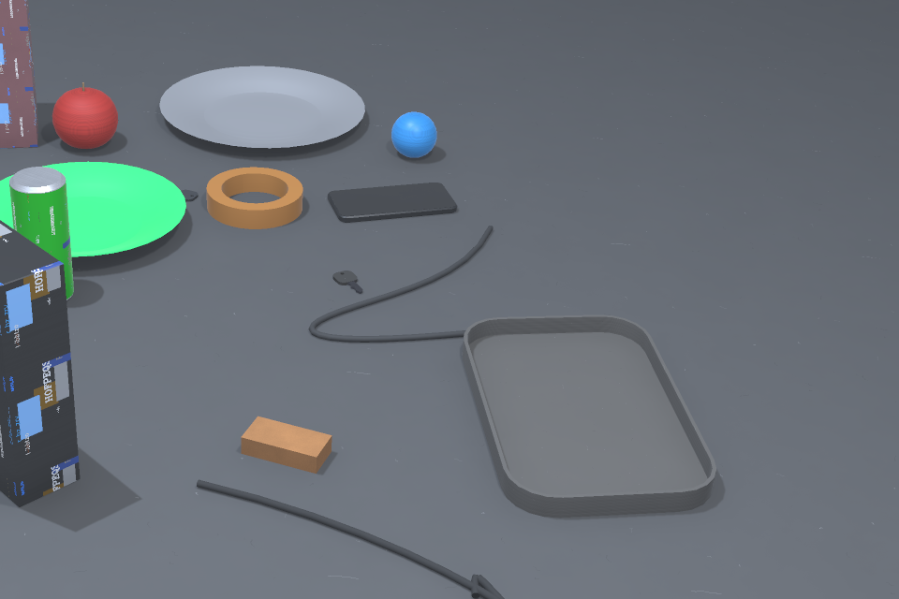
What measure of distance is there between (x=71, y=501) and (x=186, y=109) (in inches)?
30.85

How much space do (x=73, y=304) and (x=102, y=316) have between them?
0.126ft

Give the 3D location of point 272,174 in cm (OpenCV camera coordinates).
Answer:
(-20.6, -14.6, 169.4)

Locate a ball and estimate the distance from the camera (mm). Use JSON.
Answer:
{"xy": [414, 135], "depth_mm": 1778}

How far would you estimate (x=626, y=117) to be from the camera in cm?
197.2

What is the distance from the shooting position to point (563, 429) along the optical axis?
4.376ft

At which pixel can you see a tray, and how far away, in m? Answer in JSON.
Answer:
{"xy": [584, 417], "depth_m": 1.352}

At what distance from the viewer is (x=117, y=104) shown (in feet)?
6.21

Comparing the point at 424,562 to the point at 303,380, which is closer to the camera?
the point at 424,562

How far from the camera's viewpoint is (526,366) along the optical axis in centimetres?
142.0

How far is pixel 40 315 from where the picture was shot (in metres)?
1.12

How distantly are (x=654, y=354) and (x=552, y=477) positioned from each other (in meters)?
0.22

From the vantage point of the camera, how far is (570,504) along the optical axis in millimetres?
1223

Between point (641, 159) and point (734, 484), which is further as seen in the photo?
point (641, 159)

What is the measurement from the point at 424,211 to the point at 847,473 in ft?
1.95

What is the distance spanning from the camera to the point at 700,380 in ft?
4.68

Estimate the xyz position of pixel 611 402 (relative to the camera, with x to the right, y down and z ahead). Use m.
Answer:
(0.154, 0.098, 1.376)

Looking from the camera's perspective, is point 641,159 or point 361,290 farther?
point 641,159

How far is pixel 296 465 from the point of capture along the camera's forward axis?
1.26m
